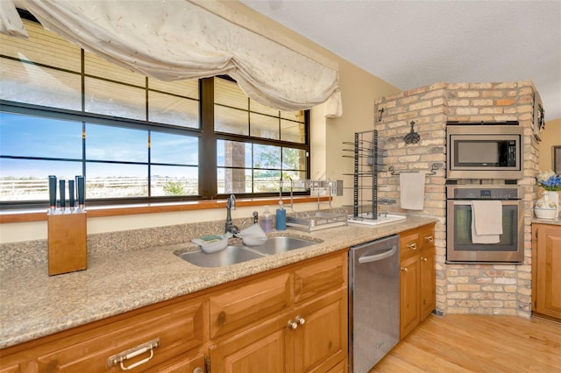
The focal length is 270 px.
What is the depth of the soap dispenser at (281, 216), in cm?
192.8
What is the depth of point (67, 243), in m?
1.02
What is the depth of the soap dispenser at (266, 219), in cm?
186.5
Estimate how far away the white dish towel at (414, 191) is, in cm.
264.3
